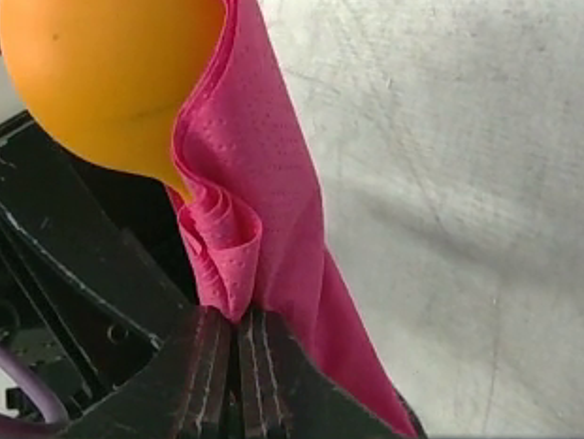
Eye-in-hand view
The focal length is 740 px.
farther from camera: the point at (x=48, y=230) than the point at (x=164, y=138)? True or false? true
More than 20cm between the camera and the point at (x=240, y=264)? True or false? false
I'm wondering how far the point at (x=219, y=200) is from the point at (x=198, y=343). about 2.6cm
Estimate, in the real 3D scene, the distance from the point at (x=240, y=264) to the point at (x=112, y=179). about 7.8cm
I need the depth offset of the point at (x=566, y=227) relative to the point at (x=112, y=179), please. about 8.0cm
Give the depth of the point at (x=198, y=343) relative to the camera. about 11.6cm
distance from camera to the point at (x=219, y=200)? about 12.7cm
